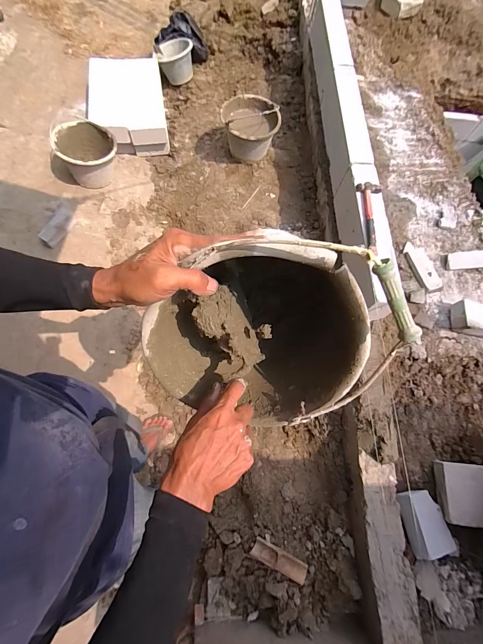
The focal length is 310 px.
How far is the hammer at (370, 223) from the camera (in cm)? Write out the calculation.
Edges: (363, 184), (376, 255)
True size across the line of sight ≈ 25.3 cm
Size in pixels = √((376 - 363)² + (255 - 184)²) = 72 px
Distance from the camera = focal length · true size / size in pixels = 310 · 25.3 / 72 = 108.9 cm
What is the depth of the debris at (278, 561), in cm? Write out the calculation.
Edges: (253, 546), (306, 576)
True size across the line of sight ≈ 21.1 cm
Size in pixels = √((306 - 253)² + (576 - 546)²) = 61 px
Distance from the camera = focal length · true size / size in pixels = 310 · 21.1 / 61 = 107.2 cm
